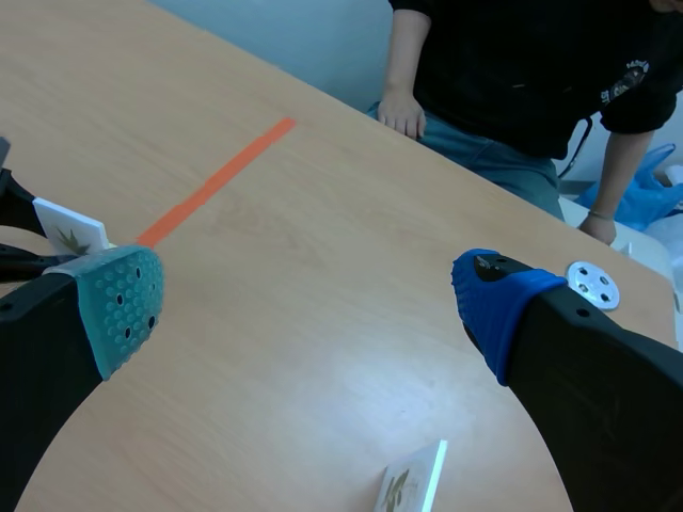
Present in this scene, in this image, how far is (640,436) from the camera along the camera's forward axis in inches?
2.43

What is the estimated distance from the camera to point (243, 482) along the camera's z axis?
32.1 cm

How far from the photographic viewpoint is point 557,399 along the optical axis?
0.269 ft

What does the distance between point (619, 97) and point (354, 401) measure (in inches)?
30.21

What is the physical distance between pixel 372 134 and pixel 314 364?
1.261 ft

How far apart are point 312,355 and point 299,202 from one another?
19.9 centimetres

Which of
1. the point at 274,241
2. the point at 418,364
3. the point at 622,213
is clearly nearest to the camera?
the point at 418,364

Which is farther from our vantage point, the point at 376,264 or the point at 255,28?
the point at 255,28

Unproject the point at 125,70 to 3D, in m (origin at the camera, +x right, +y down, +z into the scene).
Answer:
(-0.313, -0.257, 0.579)

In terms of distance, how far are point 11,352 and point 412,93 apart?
835mm

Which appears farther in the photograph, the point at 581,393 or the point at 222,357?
the point at 222,357

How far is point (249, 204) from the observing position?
0.491 meters

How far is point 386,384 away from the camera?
0.400 meters

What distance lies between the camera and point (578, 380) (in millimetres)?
76

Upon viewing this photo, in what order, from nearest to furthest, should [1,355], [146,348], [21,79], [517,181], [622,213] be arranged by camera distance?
[1,355]
[146,348]
[21,79]
[517,181]
[622,213]

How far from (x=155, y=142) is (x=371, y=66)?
747mm

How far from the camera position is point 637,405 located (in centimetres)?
6.3

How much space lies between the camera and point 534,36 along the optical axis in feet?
2.389

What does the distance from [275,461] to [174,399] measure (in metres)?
0.098

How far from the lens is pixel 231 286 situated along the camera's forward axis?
0.420m

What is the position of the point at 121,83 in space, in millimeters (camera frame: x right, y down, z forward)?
(-308, -231, 560)

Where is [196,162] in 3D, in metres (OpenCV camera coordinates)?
(-0.185, -0.111, 0.509)

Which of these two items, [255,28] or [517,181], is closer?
[517,181]
